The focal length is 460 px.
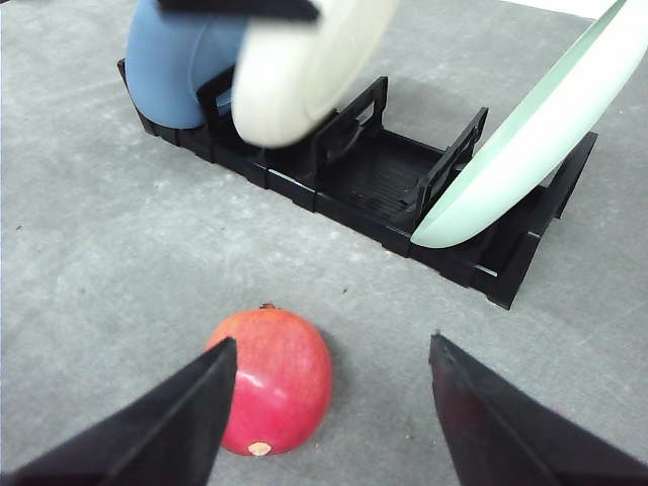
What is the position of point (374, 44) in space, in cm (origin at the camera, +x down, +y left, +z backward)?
(-14.5, -3.0, -33.6)

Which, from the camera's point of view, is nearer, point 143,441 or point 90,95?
point 143,441

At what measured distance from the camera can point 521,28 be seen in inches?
23.50

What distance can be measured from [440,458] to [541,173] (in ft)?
0.559

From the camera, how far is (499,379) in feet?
0.327

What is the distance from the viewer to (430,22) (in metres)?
0.620

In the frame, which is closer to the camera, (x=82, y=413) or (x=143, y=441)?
(x=143, y=441)

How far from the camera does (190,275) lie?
365 mm

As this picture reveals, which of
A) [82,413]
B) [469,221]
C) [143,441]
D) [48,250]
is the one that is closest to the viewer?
[143,441]

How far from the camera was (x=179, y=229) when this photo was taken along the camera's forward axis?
0.398 m

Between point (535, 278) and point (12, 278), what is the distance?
41.2 cm

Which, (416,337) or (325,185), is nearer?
(416,337)

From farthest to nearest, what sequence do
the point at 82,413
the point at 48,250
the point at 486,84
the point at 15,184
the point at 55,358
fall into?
1. the point at 486,84
2. the point at 15,184
3. the point at 48,250
4. the point at 55,358
5. the point at 82,413

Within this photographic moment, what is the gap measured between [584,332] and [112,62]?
61.0 cm

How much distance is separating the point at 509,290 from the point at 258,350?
0.591ft

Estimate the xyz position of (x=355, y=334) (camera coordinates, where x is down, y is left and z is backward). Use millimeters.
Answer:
(66, -16, -324)

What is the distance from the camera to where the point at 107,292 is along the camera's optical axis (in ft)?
1.176

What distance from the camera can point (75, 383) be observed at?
31.1cm

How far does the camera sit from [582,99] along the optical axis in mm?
208

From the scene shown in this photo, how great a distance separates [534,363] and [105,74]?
22.64 inches

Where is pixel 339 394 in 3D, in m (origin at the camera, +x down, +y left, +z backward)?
(0.099, -0.004, -0.297)

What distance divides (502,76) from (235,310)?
1.328 feet

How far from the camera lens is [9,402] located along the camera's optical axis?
304mm
